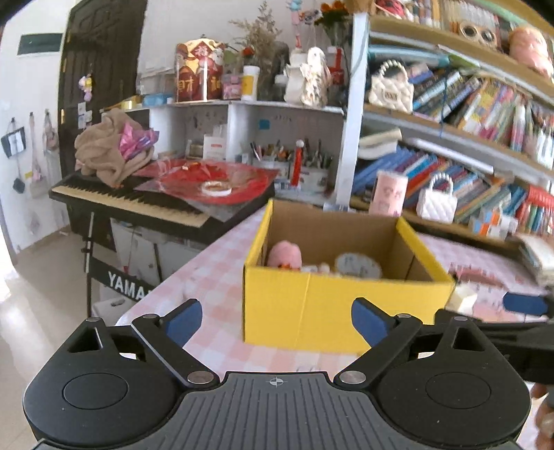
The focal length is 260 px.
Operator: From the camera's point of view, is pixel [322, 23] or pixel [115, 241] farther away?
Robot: pixel [115, 241]
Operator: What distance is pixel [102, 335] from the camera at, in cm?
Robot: 6.9 cm
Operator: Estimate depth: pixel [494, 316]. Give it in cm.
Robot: 34.9 cm
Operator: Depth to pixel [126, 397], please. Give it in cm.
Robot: 4.4 cm
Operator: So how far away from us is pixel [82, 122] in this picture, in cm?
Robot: 145.1 cm
